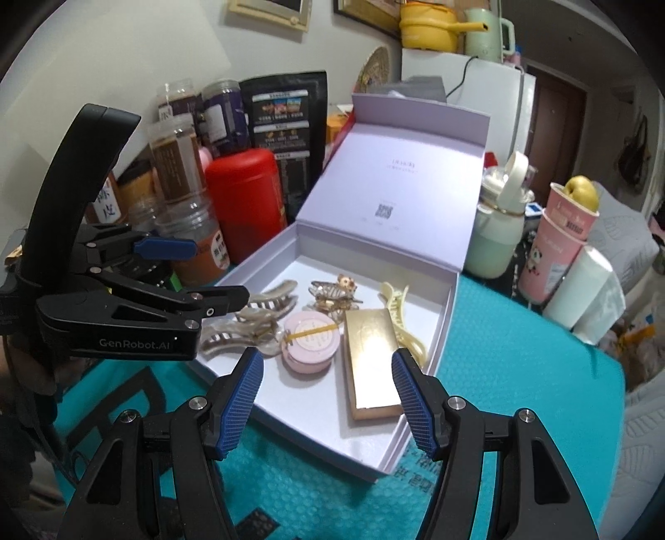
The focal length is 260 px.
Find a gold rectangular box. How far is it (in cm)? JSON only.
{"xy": [370, 338], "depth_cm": 22.0}
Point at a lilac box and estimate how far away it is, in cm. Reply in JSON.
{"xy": [389, 210], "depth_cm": 30.2}
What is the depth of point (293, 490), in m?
0.154
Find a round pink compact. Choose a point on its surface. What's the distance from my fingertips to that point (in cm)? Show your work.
Where the fingertips would meet: pixel (329, 353), depth ≈ 12.9 cm
Round pink compact: pixel (310, 353), depth ≈ 21.5 cm
Ahead = object depth − fingertip depth = 21.5 − 12.9 = 8.6 cm
Right of the fingertips ≈ -1.5 cm
Down from the fingertips ≈ 2.4 cm
Total distance = √(ahead² + right² + down²) = √(8.6² + (-1.5)² + 2.4²) = 9.1 cm
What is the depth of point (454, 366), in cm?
23.4
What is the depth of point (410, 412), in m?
0.090
